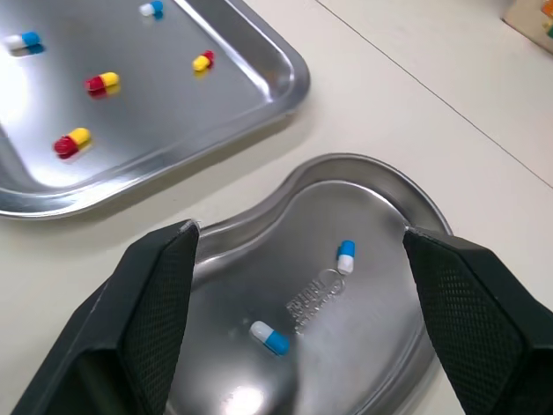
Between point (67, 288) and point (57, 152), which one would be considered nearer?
point (67, 288)

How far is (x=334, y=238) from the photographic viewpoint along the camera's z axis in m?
0.195

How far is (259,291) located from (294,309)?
20 mm

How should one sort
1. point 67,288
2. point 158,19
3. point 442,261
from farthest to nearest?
point 158,19 → point 67,288 → point 442,261

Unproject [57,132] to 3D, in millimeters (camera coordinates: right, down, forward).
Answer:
(-125, -43, 194)

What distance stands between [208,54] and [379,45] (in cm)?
16.4

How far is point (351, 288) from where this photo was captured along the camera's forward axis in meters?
0.183

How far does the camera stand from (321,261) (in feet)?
0.614

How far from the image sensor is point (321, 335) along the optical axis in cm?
16.8

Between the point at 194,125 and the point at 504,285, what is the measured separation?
0.190 metres

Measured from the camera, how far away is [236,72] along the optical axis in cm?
25.2

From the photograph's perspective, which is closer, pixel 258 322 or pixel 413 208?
pixel 258 322

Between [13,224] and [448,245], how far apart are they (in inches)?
7.33

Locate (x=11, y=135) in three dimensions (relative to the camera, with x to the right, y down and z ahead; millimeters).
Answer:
(-146, -40, 187)

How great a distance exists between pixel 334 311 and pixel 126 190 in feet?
0.388

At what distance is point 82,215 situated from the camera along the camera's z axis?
172mm

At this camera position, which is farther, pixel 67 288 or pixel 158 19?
pixel 158 19

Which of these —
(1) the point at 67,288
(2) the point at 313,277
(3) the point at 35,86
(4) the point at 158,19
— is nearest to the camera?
(1) the point at 67,288

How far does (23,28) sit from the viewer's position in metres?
0.229

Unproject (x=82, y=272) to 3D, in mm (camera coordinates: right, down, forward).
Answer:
(-90, 30, 157)

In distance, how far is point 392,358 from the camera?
167 millimetres

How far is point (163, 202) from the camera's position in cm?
18.5

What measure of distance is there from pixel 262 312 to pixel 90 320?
11.5cm
